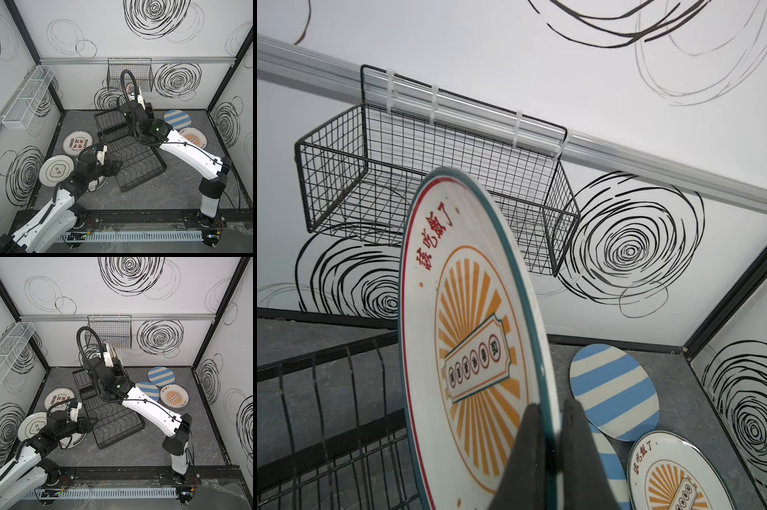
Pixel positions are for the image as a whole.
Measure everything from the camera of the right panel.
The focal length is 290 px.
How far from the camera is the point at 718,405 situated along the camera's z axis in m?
0.647

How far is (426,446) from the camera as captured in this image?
20.6cm

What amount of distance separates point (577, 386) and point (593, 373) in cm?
5.5

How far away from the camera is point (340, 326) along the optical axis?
1.978 ft

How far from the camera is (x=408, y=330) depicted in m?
0.235

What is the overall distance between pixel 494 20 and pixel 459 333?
36.9 centimetres

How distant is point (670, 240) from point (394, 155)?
0.522m

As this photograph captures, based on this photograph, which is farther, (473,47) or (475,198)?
(473,47)

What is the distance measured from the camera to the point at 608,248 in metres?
0.573

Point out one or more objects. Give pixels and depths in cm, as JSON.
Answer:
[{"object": "held sunburst plate", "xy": [470, 336], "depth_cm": 17.0}]

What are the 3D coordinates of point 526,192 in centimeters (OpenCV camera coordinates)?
(2.7, -9.6, 47.7)

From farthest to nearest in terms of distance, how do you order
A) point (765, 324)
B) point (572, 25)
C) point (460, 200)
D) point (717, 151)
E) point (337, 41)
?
1. point (765, 324)
2. point (717, 151)
3. point (337, 41)
4. point (572, 25)
5. point (460, 200)

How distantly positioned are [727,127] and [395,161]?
52.6 centimetres

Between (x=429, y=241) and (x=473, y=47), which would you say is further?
(x=473, y=47)

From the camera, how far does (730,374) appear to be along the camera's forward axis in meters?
0.623

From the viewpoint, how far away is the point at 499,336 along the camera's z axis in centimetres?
14.2

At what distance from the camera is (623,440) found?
514 millimetres

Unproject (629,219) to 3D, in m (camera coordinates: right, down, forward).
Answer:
(0.232, -0.065, 0.534)
